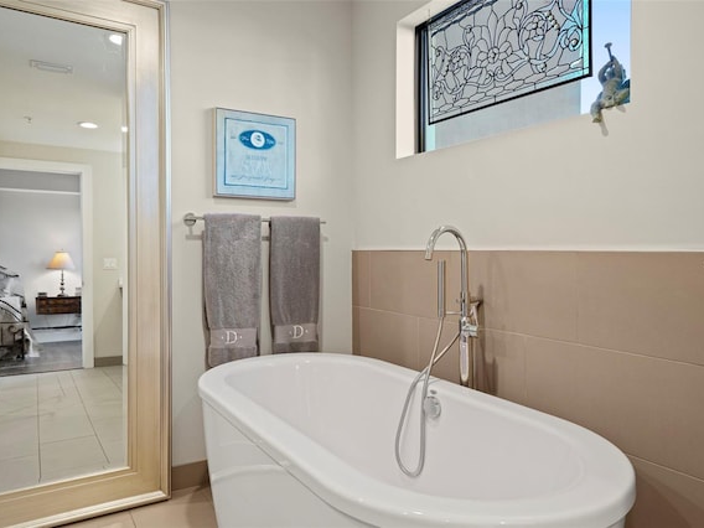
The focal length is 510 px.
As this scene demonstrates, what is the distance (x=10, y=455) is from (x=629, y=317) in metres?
2.35

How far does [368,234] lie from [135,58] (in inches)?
53.5

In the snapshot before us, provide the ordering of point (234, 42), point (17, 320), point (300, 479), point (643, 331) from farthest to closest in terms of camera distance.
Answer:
1. point (234, 42)
2. point (17, 320)
3. point (643, 331)
4. point (300, 479)

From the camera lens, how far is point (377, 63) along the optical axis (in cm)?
263

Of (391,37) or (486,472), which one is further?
(391,37)

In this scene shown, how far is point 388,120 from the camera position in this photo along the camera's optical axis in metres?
2.54

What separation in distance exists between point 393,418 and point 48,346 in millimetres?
1485

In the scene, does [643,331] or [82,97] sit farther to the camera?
[82,97]

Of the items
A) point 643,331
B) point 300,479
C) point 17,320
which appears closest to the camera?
point 300,479

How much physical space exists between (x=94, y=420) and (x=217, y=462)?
81 cm

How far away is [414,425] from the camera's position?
1.86 metres

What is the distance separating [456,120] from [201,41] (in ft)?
4.11

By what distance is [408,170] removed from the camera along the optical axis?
2399mm

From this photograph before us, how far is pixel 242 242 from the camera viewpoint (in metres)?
2.41

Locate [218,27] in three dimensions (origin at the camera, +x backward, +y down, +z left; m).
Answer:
(-2.44, -1.13, 0.64)

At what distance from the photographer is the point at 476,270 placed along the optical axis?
6.51 feet

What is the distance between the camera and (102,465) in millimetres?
2220

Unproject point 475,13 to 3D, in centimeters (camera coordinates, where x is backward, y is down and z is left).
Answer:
(-219, -108, -53)

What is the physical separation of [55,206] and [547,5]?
2109 mm

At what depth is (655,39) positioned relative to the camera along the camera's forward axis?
1.43 m

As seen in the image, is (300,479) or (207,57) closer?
(300,479)

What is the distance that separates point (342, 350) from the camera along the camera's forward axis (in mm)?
2814

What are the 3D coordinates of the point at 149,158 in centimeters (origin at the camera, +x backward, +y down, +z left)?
(-229, -47, 91)
